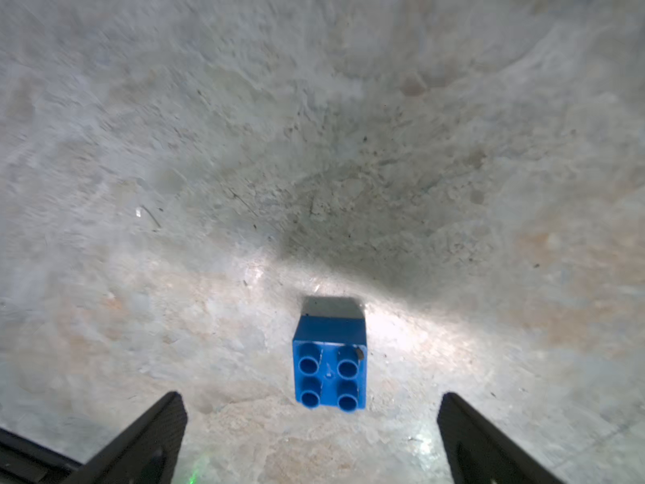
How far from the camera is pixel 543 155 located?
0.103 meters

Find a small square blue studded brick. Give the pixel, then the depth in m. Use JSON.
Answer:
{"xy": [330, 369], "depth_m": 0.114}

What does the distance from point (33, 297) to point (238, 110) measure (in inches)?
6.24

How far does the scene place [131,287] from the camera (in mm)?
138

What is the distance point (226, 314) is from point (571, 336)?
15.6 cm

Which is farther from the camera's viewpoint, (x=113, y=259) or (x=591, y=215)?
(x=113, y=259)

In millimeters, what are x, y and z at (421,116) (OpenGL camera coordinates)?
(37, 44, -103)

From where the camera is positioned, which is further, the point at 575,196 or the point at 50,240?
the point at 50,240

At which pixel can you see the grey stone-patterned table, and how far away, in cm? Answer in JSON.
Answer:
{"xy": [95, 167], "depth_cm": 12.3}

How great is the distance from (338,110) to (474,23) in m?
0.051

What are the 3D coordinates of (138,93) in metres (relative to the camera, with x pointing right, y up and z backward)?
(-0.077, 0.058, -0.112)

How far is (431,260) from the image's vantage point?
11.7 centimetres

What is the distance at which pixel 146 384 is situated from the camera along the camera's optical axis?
6.11 inches

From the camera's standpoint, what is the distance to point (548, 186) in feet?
0.344

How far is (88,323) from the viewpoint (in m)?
0.148

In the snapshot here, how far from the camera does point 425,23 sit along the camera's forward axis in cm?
9.6

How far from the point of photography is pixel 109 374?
0.157 meters

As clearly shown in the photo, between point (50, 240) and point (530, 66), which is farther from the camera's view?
point (50, 240)

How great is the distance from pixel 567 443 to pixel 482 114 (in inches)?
5.89
